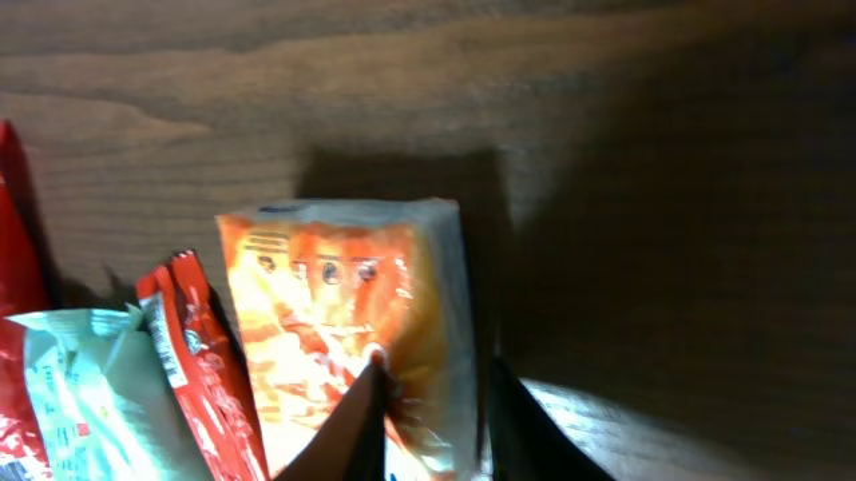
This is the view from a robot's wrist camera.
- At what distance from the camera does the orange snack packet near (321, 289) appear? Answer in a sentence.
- The estimated depth of the orange snack packet near (321, 289) from the camera is 9.2 centimetres.
